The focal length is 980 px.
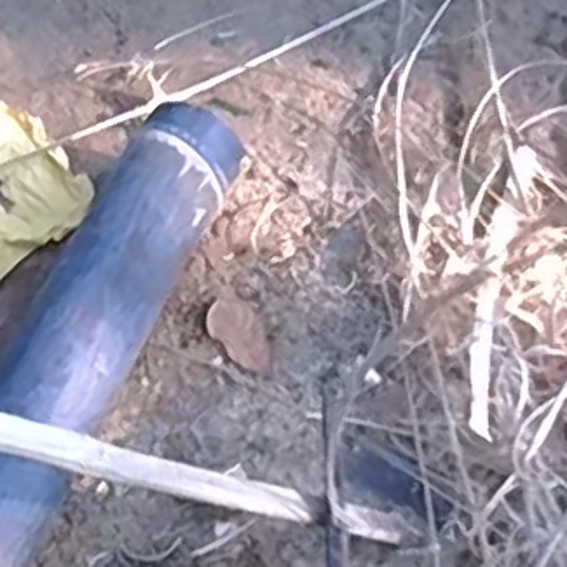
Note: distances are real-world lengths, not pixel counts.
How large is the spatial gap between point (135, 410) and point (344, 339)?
18.4 cm

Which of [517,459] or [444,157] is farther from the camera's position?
[444,157]

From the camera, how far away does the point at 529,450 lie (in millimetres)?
722

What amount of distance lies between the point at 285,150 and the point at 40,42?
10.91 inches

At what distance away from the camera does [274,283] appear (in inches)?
33.11

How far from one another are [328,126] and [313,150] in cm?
3.6

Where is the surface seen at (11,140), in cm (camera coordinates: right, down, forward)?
(-25.4, -13.3, 88.7)

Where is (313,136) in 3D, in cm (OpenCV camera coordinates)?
(2.8, -13.9, 92.7)

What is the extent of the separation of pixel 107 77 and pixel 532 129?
410 mm

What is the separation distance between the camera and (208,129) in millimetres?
806

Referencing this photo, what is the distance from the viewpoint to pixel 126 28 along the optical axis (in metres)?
0.97

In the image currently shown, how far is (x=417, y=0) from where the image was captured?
3.334 feet

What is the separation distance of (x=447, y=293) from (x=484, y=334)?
10.1 cm

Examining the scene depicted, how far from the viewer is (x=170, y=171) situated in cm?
77.6

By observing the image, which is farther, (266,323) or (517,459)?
(266,323)

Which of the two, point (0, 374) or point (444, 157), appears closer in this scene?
point (0, 374)

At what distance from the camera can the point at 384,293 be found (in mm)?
842

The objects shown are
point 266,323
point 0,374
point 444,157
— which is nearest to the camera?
point 0,374

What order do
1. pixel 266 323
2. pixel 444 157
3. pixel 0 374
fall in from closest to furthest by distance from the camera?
pixel 0 374, pixel 266 323, pixel 444 157

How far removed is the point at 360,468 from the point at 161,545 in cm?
16.3

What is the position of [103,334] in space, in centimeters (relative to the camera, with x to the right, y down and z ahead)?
(-13.3, 3.7, 71.8)

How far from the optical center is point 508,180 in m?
0.90
